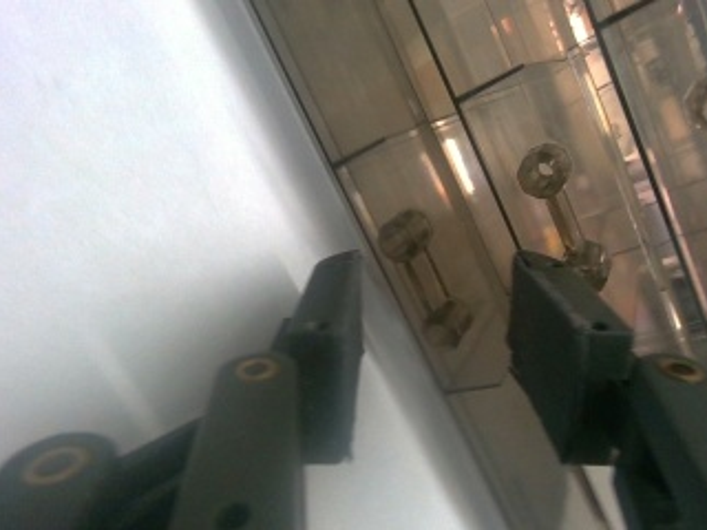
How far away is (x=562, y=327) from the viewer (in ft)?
0.236

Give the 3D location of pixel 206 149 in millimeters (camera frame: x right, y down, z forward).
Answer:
(-31, -24, 104)

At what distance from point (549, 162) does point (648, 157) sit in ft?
0.068

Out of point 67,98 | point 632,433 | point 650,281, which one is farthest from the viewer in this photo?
point 650,281

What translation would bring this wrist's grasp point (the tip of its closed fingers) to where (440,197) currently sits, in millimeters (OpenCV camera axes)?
(3, -23, 8)

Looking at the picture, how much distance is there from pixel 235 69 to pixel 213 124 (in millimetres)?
18

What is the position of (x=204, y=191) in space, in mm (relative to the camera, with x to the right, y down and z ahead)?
(-30, -15, 101)

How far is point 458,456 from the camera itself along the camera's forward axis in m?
0.137

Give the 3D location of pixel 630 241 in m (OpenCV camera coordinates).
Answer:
(0.064, -0.005, 0.106)

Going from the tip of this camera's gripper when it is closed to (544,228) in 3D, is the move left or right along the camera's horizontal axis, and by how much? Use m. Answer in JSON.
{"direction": "right", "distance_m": 0.028}

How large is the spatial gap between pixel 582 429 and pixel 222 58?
10.7cm

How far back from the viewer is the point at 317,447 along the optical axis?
0.072 meters

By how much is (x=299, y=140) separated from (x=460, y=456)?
10.1 cm

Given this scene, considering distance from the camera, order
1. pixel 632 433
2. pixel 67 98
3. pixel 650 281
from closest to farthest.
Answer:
pixel 632 433 → pixel 67 98 → pixel 650 281

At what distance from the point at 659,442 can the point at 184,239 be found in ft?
0.275

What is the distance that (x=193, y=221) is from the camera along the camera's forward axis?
0.319ft

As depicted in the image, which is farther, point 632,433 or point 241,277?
point 241,277

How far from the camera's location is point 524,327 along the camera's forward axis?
0.285 ft

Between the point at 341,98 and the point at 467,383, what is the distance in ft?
0.273

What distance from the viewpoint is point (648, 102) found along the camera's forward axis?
9.4 cm

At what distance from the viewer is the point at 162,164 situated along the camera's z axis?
96 mm

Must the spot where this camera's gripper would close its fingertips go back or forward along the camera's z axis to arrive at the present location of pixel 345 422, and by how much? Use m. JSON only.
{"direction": "back", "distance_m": 0.039}

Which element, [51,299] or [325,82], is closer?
[51,299]

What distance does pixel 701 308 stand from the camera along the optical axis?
0.103 m

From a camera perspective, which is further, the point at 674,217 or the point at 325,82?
the point at 325,82

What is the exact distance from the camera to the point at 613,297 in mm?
110

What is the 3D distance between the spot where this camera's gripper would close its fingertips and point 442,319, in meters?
0.019
